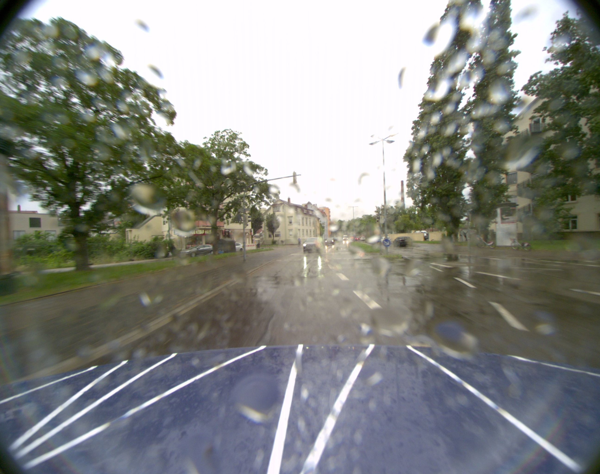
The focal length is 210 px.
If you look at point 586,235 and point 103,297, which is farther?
point 586,235

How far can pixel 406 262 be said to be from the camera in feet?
47.9

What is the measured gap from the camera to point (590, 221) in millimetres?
26672

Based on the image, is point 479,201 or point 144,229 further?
point 144,229

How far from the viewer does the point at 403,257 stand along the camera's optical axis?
16.3 metres

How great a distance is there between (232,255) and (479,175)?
28187 millimetres

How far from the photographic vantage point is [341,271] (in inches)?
398

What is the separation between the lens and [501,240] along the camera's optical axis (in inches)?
760

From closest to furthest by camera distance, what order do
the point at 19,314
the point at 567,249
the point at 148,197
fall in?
the point at 19,314, the point at 148,197, the point at 567,249

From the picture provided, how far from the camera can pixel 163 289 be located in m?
6.97

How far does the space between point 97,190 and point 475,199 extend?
3522 centimetres

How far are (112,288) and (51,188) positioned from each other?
8773mm

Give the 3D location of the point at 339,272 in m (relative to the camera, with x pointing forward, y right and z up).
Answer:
(10.00, 1.84, -1.59)

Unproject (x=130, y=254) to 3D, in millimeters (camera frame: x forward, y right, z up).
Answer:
(25880, -20920, -1806)

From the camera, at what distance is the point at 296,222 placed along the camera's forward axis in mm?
56375

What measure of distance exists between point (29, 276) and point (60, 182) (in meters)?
4.46

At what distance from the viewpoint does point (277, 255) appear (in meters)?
19.7

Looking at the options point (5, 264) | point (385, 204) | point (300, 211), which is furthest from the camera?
point (385, 204)

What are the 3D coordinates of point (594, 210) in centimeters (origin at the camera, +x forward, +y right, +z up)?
(2634, 3667, 359)

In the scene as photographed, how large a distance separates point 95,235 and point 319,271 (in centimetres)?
1180

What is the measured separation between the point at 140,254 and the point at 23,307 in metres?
22.4

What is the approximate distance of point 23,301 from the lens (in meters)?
5.52

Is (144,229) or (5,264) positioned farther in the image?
(144,229)
